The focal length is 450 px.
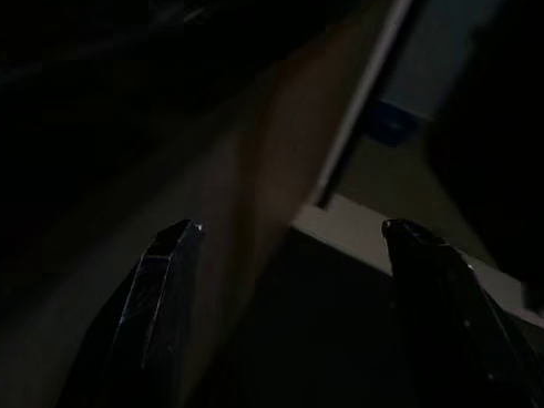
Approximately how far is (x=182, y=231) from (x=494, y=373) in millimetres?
64

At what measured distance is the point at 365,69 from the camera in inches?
32.05

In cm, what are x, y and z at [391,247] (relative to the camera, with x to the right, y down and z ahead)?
(2.9, 1.0, 11.1)

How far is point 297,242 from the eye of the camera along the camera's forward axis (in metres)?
0.945

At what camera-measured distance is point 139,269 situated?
0.086 m

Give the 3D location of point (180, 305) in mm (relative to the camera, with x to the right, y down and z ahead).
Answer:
(-18, 20, 89)

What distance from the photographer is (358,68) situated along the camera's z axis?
2.503 feet

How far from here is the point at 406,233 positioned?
0.104 m

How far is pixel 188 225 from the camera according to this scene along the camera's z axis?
0.340ft

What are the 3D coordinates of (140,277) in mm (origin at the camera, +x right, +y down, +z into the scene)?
(-25, 14, 84)

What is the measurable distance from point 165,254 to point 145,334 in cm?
1.9

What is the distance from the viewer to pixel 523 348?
73 millimetres

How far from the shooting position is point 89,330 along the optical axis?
77 mm

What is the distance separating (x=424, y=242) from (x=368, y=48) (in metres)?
0.695

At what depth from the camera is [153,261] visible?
0.288 ft
